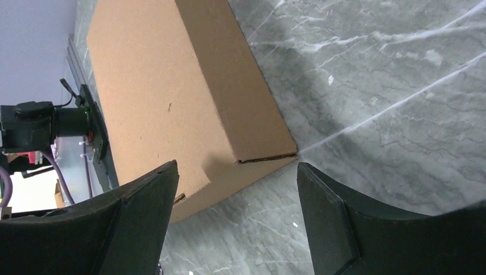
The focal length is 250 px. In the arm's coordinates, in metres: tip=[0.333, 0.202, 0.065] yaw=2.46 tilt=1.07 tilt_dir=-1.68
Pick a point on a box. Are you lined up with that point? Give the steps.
Box: at (191, 113)
Spot straight below the gripper: (237, 167)
Offset right in the image ≈ -0.035 m
Offset up in the image ≈ 0.033 m
Image right, in the arm's axes = (cos(yaw), sin(yaw)) = (cos(2.46), sin(2.46)) = (-0.777, 0.630)
Image up, in the arm's axes = (-sin(yaw), cos(yaw)) = (-0.630, -0.777)
Move = offset right × image right + offset up × image up = -0.035 × (-0.777, 0.630) + 0.033 × (-0.630, -0.777) = (0.006, -0.048) m
Target = tip + move = (0.333, 0.202) + (0.006, -0.048) = (0.339, 0.154) m
Length of the move = √(0.006² + (-0.048)²) = 0.048 m
Lined up (within 0.02 m)? 0.048 ≥ 0.02, so no
